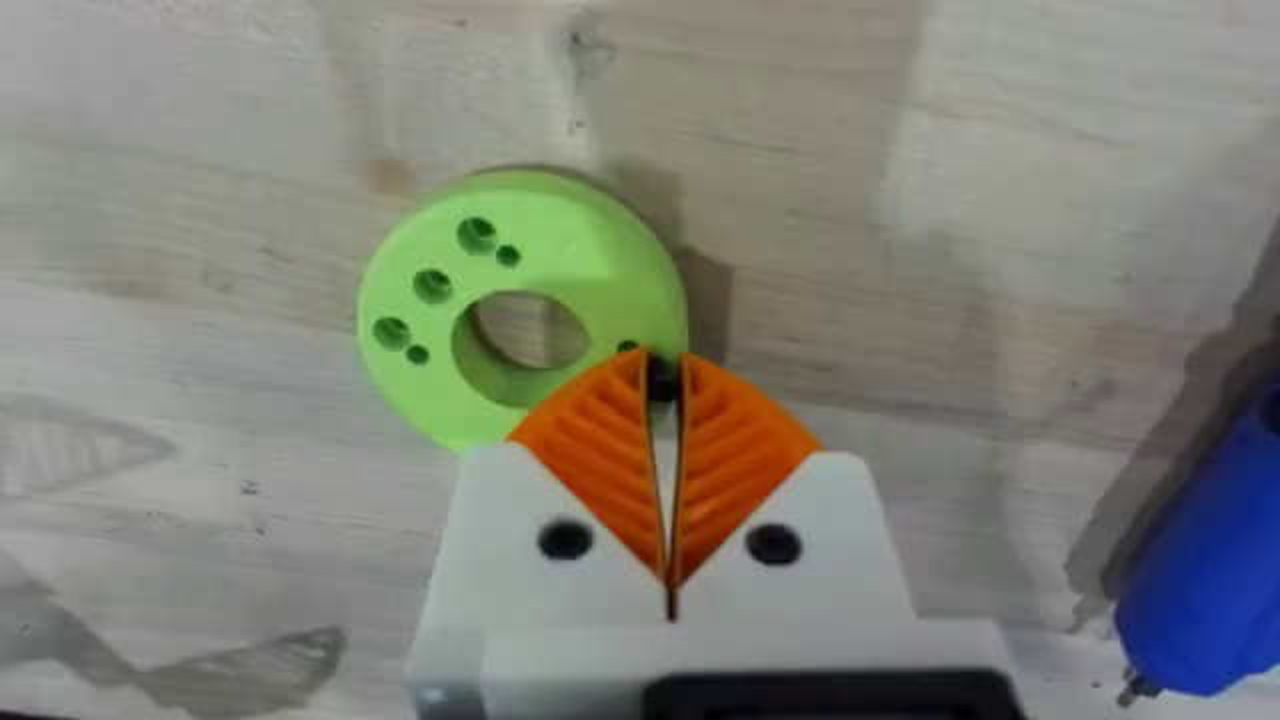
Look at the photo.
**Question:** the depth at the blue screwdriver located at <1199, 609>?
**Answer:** Around 22.0 centimetres

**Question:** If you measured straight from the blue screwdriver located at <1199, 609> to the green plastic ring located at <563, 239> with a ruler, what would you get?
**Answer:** Around 22.0 centimetres

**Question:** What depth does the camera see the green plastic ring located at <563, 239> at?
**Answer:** Around 16.1 centimetres

